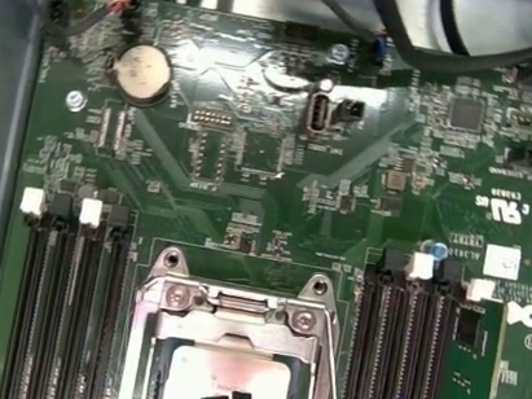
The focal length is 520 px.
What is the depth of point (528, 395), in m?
0.189
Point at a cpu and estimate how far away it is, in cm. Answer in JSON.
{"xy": [205, 375], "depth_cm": 18.2}
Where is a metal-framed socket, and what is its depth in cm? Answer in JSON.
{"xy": [228, 312], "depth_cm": 18.5}
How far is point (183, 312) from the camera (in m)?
0.185
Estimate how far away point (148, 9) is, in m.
0.195
